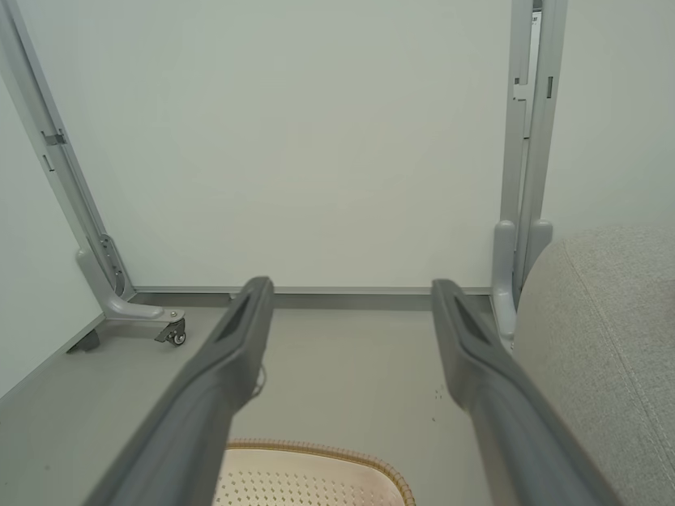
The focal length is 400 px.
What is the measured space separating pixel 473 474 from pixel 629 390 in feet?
1.170

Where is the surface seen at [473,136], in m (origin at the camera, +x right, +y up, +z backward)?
(0.250, 0.214, -0.737)

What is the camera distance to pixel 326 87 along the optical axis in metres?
0.751

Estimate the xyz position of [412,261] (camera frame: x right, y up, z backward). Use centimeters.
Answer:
(16.3, -1.9, -88.0)

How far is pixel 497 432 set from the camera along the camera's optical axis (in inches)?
2.74

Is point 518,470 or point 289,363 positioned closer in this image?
point 518,470

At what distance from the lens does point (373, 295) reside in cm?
102.5

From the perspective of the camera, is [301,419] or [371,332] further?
[371,332]

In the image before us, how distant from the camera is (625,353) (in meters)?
0.324

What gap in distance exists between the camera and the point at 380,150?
784mm

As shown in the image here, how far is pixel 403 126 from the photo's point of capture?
2.480 ft

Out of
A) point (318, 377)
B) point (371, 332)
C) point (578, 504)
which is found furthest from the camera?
point (371, 332)

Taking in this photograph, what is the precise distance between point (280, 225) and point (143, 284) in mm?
460

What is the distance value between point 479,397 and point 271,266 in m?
0.905

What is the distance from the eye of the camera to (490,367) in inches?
3.15

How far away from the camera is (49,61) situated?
83.9cm

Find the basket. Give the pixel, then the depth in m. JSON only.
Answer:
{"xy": [306, 484], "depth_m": 0.503}

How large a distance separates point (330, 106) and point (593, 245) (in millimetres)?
513
